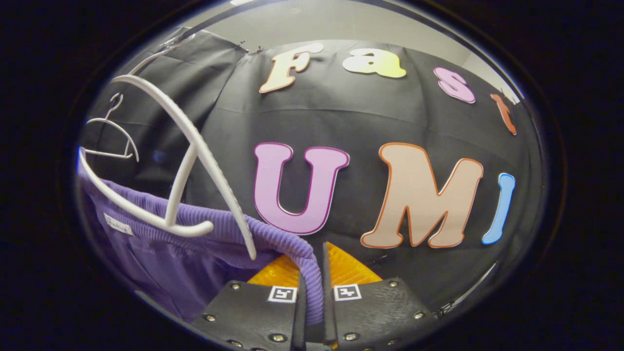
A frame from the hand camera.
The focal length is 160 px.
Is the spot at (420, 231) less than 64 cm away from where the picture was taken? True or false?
True.
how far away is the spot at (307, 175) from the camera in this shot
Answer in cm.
41.0 cm.
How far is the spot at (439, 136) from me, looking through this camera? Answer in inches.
12.1 in.
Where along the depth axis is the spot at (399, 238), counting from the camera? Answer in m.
0.323 m.
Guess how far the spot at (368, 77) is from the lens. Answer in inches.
15.6 in.
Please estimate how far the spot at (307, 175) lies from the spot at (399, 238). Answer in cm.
30.7 cm.
